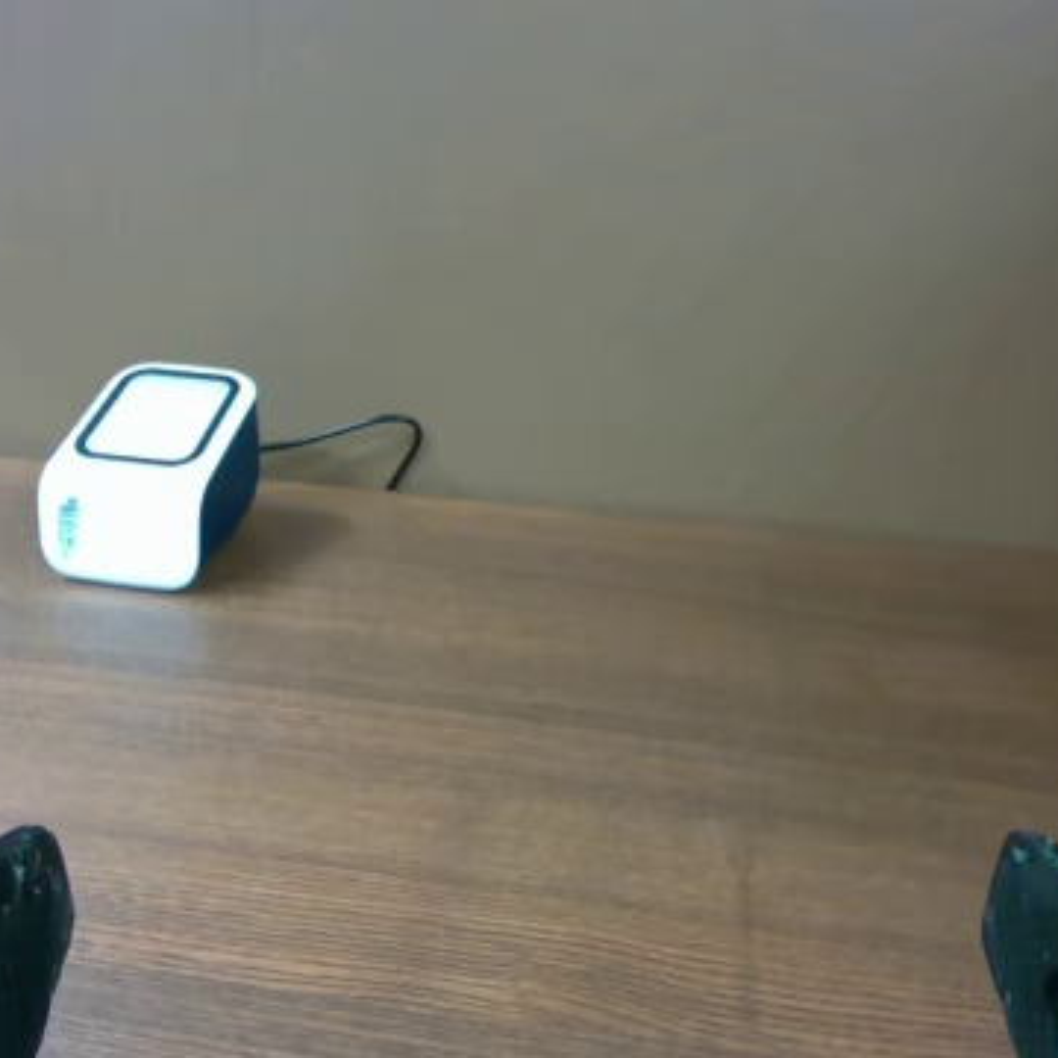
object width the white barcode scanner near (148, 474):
11.1 cm
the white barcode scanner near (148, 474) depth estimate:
49.5 cm
